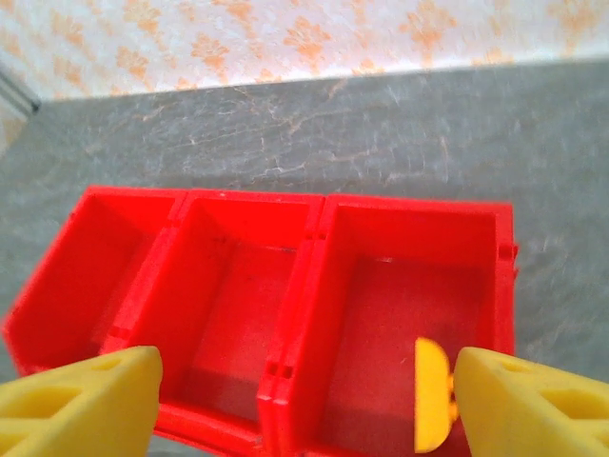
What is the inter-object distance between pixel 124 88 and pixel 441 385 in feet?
2.060

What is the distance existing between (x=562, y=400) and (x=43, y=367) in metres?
0.368

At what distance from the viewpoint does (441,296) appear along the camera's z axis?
28.3 centimetres

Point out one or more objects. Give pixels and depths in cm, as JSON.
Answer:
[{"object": "blurred orange brick", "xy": [430, 395], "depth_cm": 22.1}]

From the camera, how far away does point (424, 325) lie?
27.6 centimetres

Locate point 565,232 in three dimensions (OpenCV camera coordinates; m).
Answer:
(0.198, 0.006, 0.284)

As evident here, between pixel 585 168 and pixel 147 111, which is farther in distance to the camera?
pixel 147 111

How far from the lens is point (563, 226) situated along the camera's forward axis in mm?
287

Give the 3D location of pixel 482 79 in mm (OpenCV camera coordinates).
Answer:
(185, -155, 391)

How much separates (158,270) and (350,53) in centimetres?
34.5

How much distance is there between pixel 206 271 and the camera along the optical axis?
0.327 meters

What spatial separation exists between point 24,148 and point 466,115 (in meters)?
0.654

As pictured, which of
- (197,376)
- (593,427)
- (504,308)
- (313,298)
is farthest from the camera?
(197,376)

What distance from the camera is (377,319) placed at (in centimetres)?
28.7

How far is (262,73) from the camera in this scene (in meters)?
0.512

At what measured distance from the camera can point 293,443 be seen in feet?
0.691

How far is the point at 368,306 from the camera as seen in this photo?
0.295 metres

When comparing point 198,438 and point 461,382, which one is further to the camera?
point 198,438
